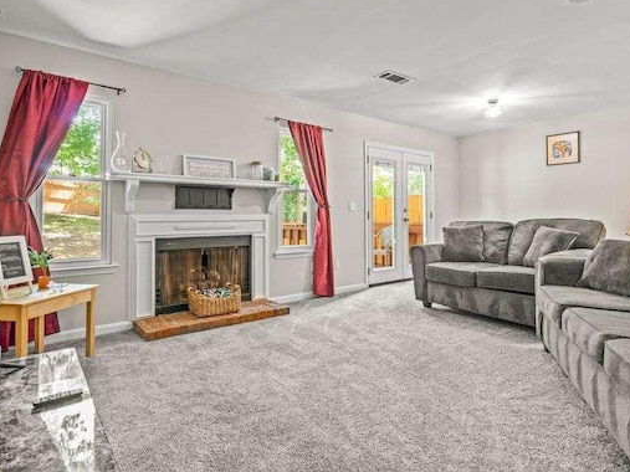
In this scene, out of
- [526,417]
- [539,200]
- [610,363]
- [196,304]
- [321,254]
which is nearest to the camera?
[610,363]

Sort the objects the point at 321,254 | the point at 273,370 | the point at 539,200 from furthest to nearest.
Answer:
the point at 539,200, the point at 321,254, the point at 273,370

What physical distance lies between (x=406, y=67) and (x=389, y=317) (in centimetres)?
239

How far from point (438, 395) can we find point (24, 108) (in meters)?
3.50

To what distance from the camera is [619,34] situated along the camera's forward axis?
2946 millimetres

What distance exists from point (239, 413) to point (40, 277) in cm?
176

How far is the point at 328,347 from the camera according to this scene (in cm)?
304

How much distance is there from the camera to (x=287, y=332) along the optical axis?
3445mm

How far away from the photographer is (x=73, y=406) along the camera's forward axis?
1.34m

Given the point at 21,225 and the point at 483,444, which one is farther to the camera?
the point at 21,225

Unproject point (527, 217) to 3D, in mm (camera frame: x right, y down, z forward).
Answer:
(3233, -274, 5952)

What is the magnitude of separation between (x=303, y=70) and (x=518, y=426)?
3.30 m

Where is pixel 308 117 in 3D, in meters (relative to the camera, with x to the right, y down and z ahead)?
(-0.07, -1.44, 4.82)

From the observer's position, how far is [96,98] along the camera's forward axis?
11.3 ft

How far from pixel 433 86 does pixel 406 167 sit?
1.87 m

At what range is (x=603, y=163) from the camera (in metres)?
5.17

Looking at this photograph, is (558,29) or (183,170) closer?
(558,29)

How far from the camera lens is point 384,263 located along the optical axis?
5796 millimetres

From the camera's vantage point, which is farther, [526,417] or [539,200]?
[539,200]

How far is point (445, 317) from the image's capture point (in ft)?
12.6

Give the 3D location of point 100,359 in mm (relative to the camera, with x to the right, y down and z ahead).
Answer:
(-1489, 858, 2843)

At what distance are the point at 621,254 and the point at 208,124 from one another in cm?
364

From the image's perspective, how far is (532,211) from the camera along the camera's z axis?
5933 mm
